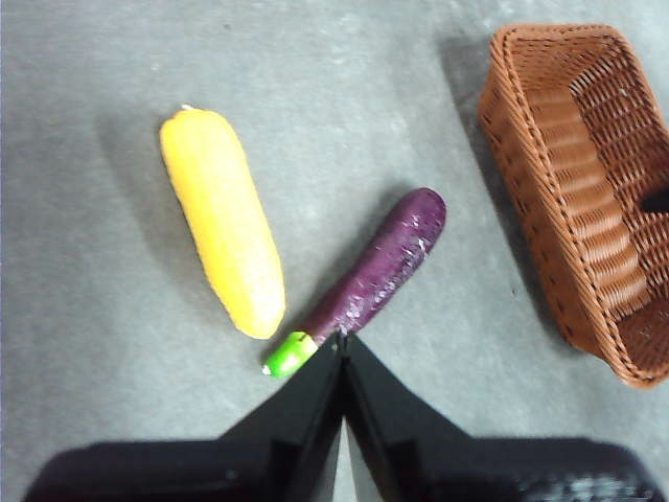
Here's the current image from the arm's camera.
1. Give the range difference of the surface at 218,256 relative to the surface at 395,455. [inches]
7.6
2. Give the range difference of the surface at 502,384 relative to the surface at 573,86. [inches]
-5.1
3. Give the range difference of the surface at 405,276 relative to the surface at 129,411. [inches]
2.4
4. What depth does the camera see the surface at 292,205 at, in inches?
12.7
